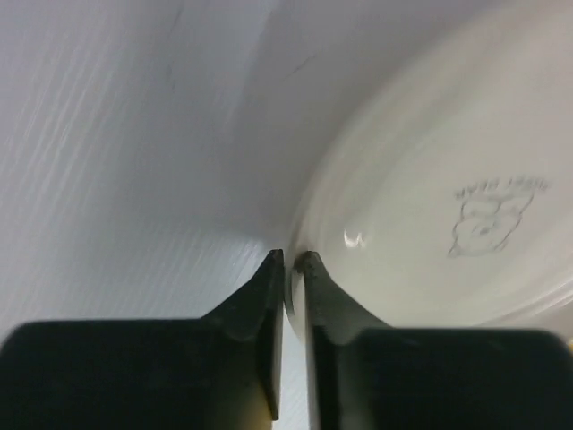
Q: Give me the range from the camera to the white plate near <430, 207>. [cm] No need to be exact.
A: 15
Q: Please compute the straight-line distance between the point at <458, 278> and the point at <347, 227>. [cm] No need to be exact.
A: 7
